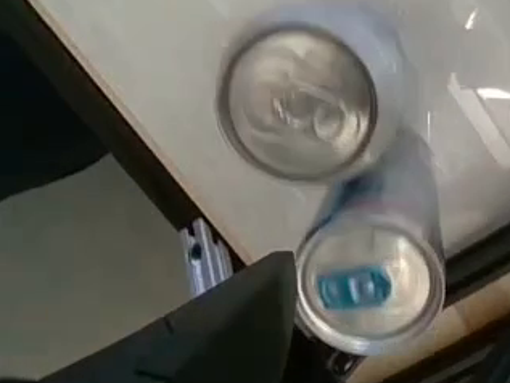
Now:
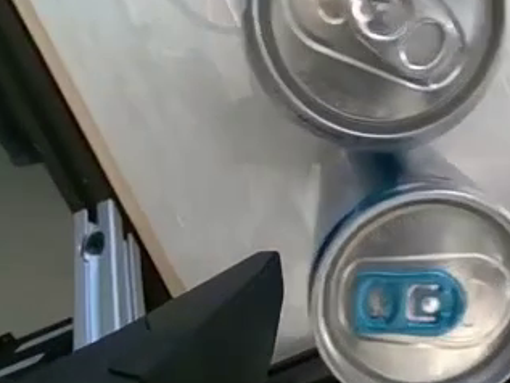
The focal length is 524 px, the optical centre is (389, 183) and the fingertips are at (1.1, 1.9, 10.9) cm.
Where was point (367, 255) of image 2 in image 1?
[322, 264]
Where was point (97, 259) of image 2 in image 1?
[199, 263]
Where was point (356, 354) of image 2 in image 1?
[333, 320]
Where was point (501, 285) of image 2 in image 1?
[415, 274]
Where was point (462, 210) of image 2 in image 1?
[380, 230]
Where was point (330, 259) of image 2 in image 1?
[301, 269]
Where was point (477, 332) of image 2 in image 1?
[406, 305]
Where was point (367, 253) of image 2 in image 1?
[322, 263]
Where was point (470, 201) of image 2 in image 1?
[385, 224]
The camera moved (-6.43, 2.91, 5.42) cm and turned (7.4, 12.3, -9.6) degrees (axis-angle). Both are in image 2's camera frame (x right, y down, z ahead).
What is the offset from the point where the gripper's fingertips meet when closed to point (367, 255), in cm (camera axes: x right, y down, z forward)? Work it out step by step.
Match in image 1: (322, 264)
Lens distortion: small
With the camera's turn undone = (322, 264) rotated by (-7.4, -12.3, 9.6) degrees = (179, 318)
Shift in x = 179 - 367 = -188 px
Pixels from centre = 179 - 389 = -210 px
Depth = (focal length · move right - pixels from centre · move ahead) / shift = (524 · (-6.43) - (-210) · 5.42) / (-188) = (-3369.32 - (-1138.2)) / (-188) = -2231.12 / (-188) = 11.9 cm
Right of the camera = (x - centre x) · depth / focal length = (367 - 389) · 11.9 / 524 = -0.5 cm
Down from the camera = (y - centre y) · depth / focal length = (255 - 183) · 11.9 / 524 = 1.6 cm
From the fingertips = (right, down, depth) - fingertips = (-0.5, 1.6, 11.9) - (1.1, 1.9, 10.9) = (-1.6, -0.3, 1.0) cm
Between the fingers? maybe
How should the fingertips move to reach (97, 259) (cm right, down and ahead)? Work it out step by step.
Match in image 1: (199, 263)
Lens distortion: small
With the camera's turn undone = (199, 263) rotated by (-7.4, -12.3, 9.6) degrees = (33, 299)
Shift in x = 33 - 97 = -64 px
Pixels from centre = 33 - 389 = -356 px
Depth = (focal length · move right - pixels from centre · move ahead) / shift = (524 · (-6.43) - (-356) · 5.42) / (-64) = (-3369.32 - (-1929.52)) / (-64) = -1439.8 / (-64) = 22.5 cm
Right of the camera ≈ -12.7 cm
Down from the camera ≈ 3.3 cm
From the fingertips = (right, down, depth) - fingertips = (-12.7, 3.3, 22.5) - (1.1, 1.9, 10.9) = (-13.8, 1.4, 11.6) cm
Between the fingers? no
